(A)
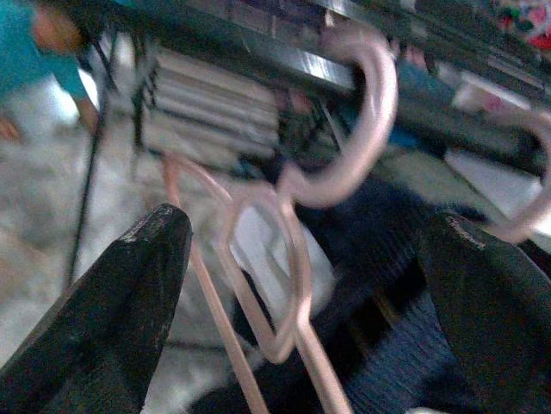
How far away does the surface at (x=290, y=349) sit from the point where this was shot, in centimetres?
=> 18.0 cm.
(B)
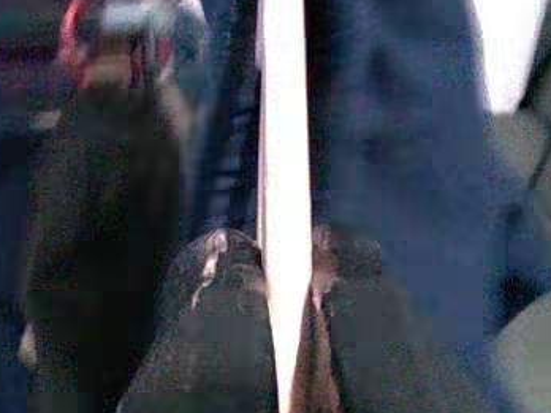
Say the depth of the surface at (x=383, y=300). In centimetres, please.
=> 7.2 cm.
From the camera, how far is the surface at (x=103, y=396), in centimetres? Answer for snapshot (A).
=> 5.8 cm.
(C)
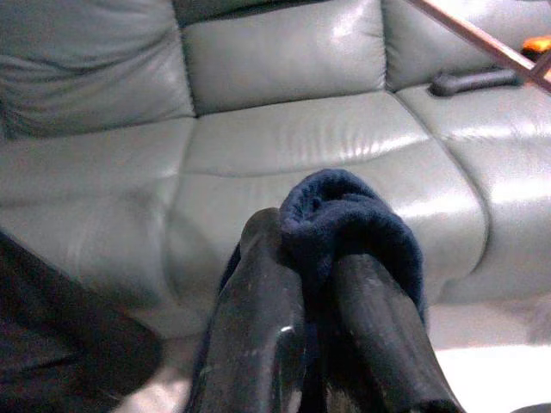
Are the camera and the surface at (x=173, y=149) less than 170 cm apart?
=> Yes.
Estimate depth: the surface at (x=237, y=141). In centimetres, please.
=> 78.1 cm.
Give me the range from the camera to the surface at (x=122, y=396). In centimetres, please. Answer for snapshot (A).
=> 6.3 cm.
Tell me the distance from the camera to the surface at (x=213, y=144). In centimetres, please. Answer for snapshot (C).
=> 78.4 cm.
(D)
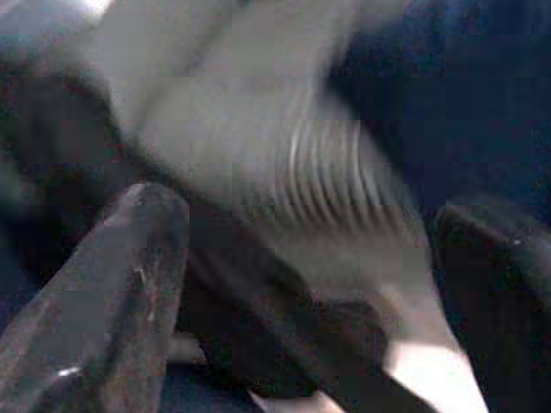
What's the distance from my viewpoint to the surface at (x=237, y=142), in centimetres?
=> 70.8 cm.
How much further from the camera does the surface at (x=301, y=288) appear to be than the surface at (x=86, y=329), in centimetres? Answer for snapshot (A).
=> 11.9 cm.
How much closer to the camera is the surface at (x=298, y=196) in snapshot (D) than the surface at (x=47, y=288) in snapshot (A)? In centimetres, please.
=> 16.4 cm.
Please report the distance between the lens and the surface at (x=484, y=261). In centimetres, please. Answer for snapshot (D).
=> 8.5 cm.
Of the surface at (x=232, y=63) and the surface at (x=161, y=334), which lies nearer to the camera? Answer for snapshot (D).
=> The surface at (x=161, y=334).
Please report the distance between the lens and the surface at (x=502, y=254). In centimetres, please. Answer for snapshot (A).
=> 7.1 cm.
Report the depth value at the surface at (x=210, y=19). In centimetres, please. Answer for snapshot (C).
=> 87.8 cm.
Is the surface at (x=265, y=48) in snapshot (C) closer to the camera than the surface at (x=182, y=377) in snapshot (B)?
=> No.
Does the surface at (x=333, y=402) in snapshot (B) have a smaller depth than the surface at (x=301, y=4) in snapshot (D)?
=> Yes.
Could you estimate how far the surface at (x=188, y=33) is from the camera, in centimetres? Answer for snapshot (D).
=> 88.8 cm.
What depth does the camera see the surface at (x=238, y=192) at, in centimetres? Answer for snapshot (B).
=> 12.3 cm.
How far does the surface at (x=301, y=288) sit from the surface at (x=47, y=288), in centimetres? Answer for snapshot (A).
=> 85.0 cm.
